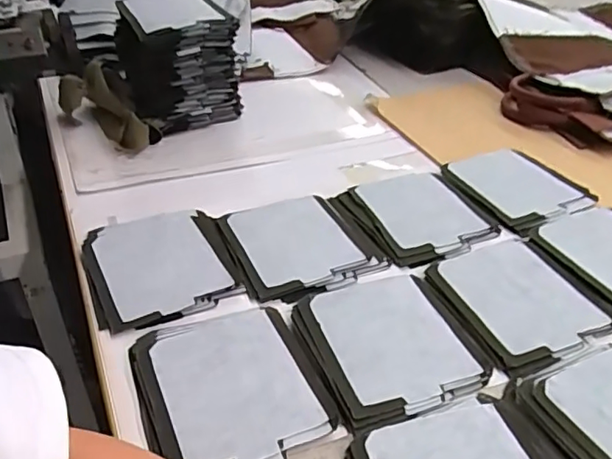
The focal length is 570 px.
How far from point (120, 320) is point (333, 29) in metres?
0.880

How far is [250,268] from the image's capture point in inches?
21.85

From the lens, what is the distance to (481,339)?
49.5cm

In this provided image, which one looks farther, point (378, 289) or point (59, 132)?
point (59, 132)

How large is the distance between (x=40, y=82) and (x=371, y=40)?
0.586m

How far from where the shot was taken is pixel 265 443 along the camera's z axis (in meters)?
0.394

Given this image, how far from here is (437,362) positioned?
1.519 ft

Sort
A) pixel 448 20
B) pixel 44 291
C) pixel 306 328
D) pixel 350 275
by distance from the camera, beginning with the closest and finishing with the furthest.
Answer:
pixel 306 328 → pixel 350 275 → pixel 44 291 → pixel 448 20

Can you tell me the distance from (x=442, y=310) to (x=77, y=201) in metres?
0.412

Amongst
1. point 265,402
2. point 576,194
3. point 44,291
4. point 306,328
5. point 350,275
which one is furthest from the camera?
point 44,291

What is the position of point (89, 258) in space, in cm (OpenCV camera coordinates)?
(-21.4, 2.9, 54.5)

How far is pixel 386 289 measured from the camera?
53.7 cm

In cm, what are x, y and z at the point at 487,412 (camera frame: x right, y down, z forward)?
(13.7, 13.8, 43.0)

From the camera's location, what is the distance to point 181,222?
60.6 centimetres

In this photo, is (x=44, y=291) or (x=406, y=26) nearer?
(x=44, y=291)

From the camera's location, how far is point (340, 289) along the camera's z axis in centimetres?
53.8

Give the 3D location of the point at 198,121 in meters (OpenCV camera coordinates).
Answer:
(-0.150, -0.149, 0.785)

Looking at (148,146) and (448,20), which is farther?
(448,20)

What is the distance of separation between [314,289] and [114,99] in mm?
400

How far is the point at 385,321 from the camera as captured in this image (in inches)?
19.51

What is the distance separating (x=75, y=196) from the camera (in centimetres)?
63.4

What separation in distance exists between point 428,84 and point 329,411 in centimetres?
68.4

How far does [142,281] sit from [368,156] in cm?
35.8
